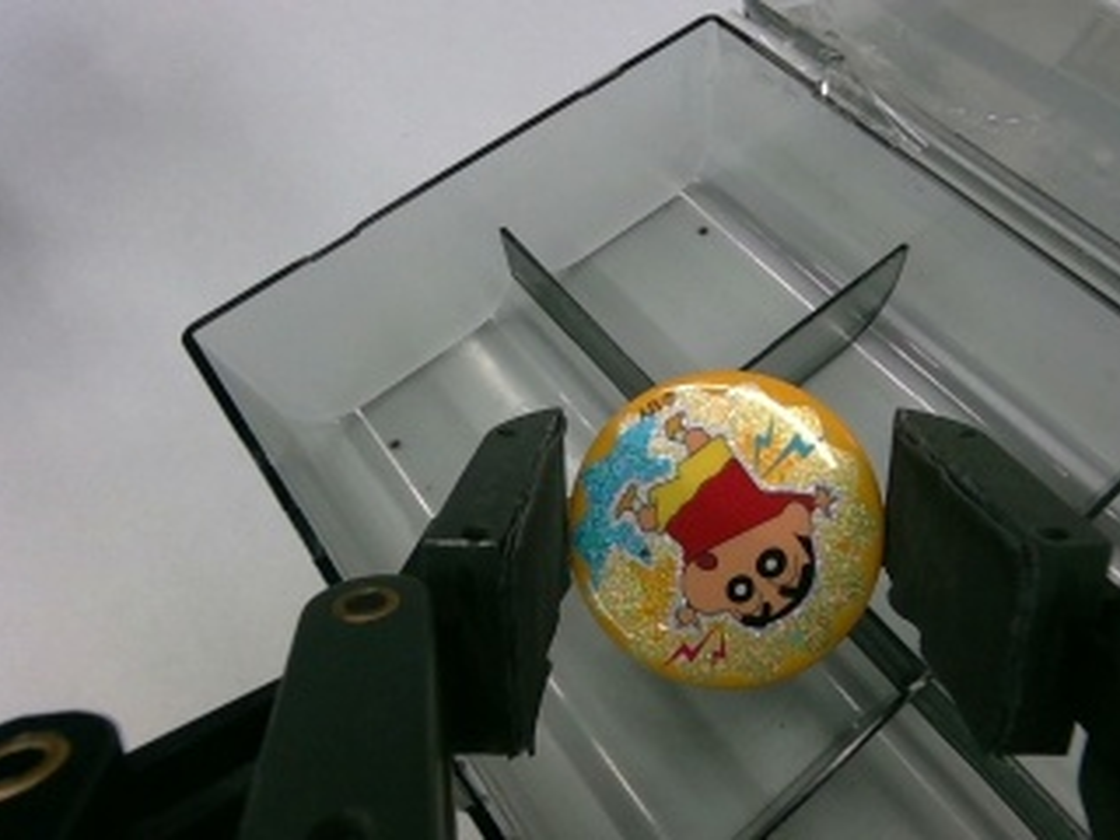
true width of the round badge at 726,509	3.7 centimetres
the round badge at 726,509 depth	8.9 centimetres
